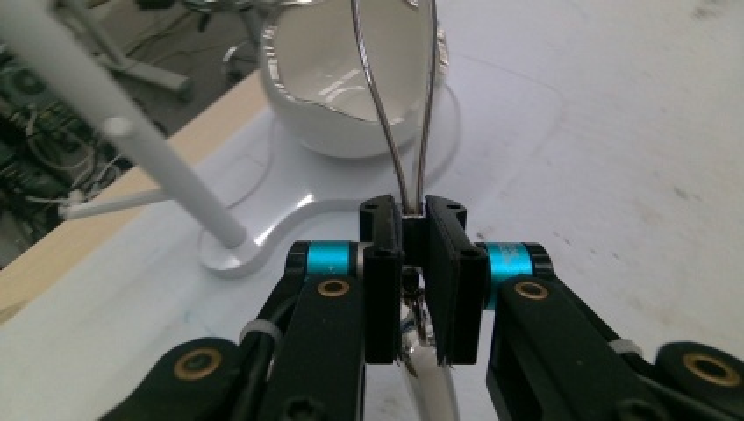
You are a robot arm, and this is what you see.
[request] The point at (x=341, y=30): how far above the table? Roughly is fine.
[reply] about 75 mm
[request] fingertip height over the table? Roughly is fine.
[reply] about 150 mm
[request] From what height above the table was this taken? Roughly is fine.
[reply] about 250 mm
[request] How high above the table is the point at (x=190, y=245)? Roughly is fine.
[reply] about 0 mm
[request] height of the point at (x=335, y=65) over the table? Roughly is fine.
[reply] about 51 mm
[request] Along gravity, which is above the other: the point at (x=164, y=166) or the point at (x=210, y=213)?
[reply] the point at (x=164, y=166)
